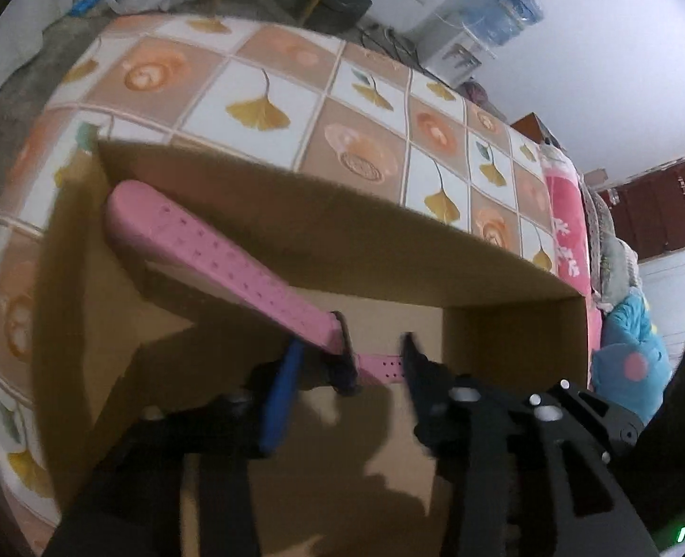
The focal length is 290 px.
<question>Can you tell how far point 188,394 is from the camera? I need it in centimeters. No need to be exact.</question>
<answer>around 14 centimeters</answer>
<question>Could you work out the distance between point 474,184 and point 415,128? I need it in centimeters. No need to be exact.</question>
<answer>around 10 centimeters</answer>
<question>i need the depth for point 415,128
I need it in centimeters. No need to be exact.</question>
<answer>around 28 centimeters</answer>
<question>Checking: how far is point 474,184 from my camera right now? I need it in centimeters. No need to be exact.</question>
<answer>around 31 centimeters</answer>
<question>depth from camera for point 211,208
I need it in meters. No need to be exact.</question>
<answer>around 0.09 meters</answer>
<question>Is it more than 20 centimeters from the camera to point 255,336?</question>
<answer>no</answer>
